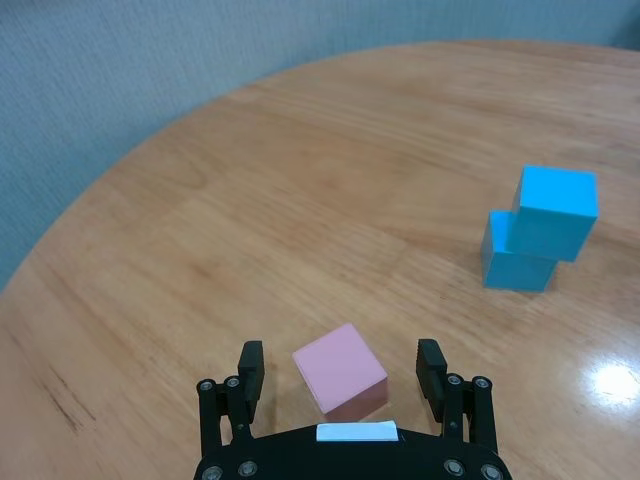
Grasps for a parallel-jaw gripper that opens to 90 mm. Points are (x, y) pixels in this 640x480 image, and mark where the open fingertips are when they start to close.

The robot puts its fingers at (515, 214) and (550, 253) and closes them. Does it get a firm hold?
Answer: No

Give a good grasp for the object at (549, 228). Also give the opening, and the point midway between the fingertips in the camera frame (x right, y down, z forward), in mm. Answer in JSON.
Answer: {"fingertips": [[495, 193], [577, 283]], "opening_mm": 66, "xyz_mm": [109, -5, 196]}

